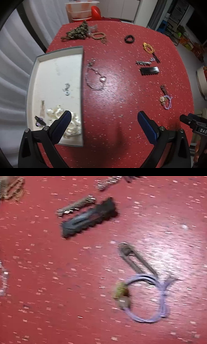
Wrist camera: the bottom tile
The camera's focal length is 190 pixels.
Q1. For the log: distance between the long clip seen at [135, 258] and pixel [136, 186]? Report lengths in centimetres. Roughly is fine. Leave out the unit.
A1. 11

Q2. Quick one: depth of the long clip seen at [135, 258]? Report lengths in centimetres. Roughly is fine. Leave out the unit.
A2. 21

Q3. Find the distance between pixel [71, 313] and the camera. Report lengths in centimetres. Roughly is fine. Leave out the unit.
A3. 22

